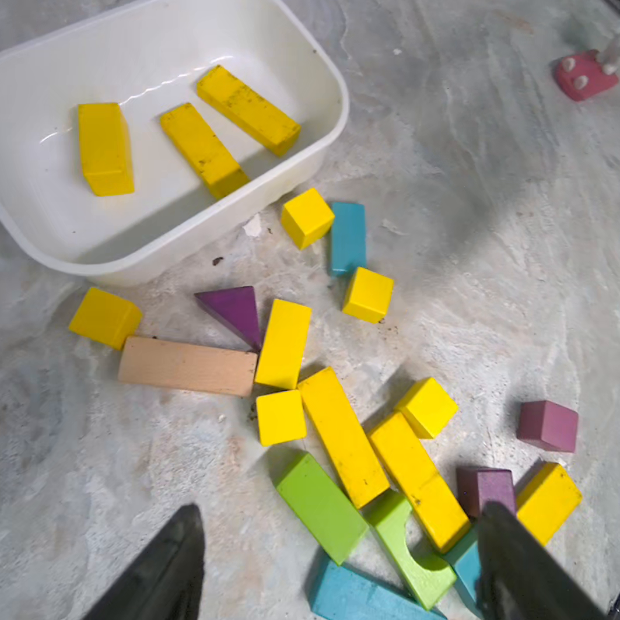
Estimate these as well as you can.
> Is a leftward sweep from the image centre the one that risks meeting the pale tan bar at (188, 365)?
Yes
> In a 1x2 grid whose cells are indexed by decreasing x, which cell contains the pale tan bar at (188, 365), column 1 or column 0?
Column 1
